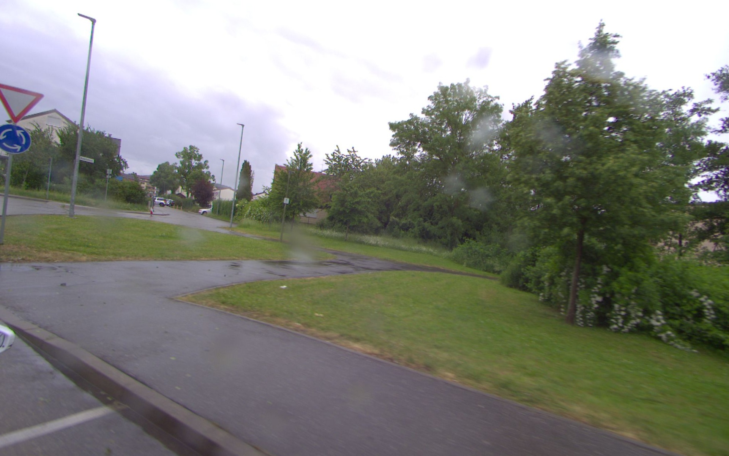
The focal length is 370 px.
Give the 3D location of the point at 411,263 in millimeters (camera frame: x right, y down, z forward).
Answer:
(2782, 1484, 22851)

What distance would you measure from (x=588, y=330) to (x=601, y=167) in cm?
371

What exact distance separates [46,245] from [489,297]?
11875 millimetres

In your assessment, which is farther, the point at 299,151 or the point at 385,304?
the point at 299,151

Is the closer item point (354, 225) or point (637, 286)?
point (637, 286)

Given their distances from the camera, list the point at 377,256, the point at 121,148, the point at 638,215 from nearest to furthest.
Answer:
1. the point at 638,215
2. the point at 377,256
3. the point at 121,148

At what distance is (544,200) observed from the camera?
8.49 meters

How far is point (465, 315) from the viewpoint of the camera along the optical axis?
7.99 meters

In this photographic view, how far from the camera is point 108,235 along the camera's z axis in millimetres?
12297

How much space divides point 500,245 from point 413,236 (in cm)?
1174

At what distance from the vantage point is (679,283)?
8883 mm

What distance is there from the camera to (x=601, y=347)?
7.06 metres

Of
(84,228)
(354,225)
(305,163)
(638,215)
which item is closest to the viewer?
(638,215)

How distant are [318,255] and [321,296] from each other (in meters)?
10.2

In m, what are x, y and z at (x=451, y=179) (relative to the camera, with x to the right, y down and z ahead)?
(7.99, -5.29, 35.21)

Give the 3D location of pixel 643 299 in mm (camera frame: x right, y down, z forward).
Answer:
(6482, 1375, 8754)

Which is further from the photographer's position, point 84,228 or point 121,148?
point 121,148

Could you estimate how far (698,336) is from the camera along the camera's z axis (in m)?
8.72

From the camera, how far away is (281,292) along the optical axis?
297 inches

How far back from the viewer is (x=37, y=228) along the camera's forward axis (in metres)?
11.0

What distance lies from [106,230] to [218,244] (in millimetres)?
3894

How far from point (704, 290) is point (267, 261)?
12166 millimetres

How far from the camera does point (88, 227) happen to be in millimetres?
13753
